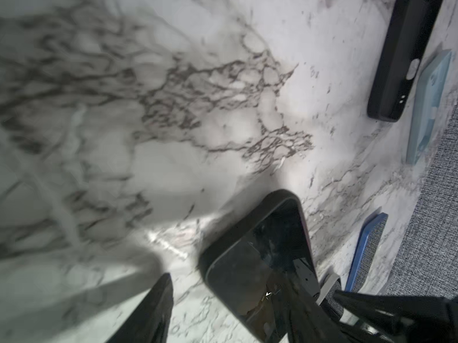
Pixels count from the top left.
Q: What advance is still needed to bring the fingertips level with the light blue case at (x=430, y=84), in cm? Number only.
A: 20.7
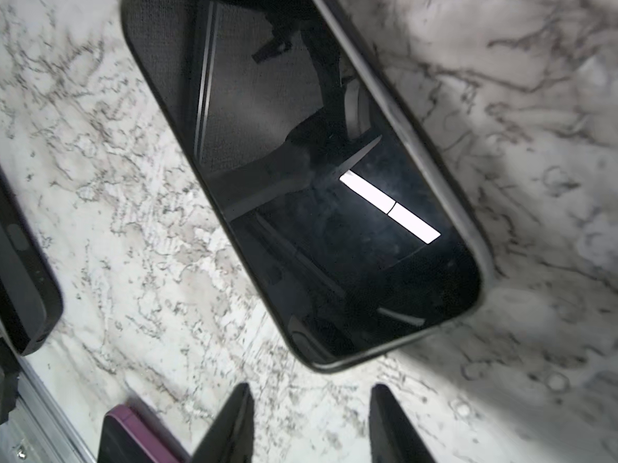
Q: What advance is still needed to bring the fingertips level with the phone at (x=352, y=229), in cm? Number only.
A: 2.1
